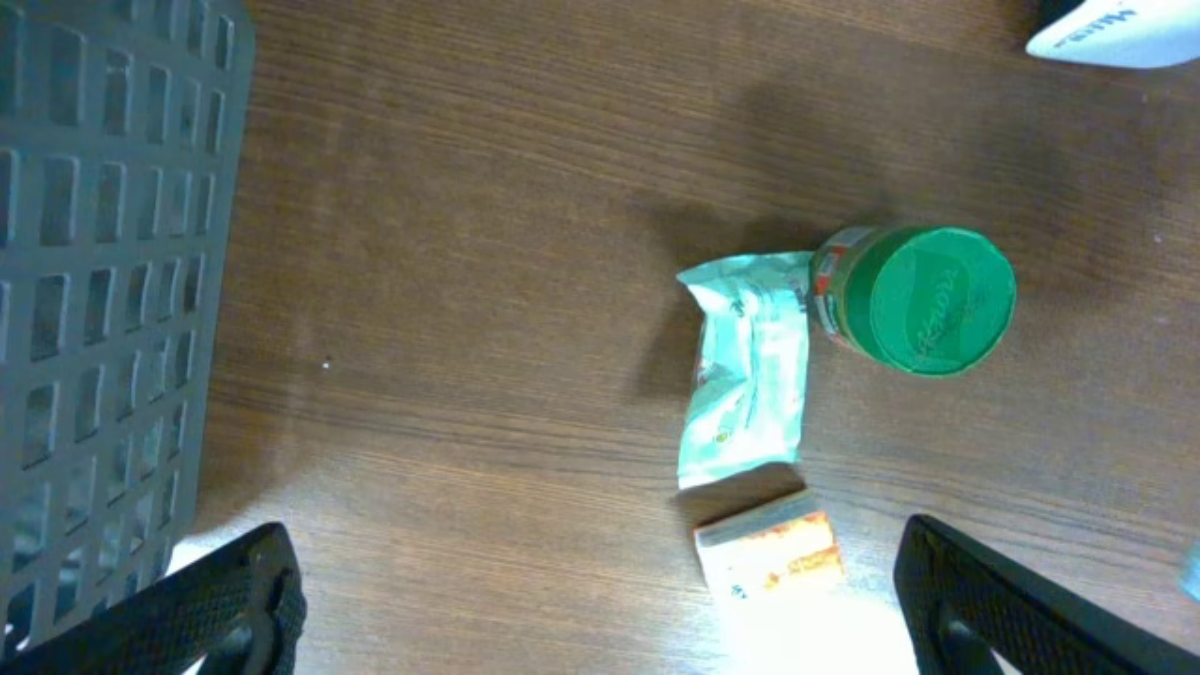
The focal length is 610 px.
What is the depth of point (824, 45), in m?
0.324
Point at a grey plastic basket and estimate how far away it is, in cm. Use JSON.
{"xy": [122, 68], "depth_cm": 21.3}
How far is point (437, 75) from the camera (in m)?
0.318
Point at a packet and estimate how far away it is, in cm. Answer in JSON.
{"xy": [747, 289], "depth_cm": 29.6}
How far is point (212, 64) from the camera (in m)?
0.276
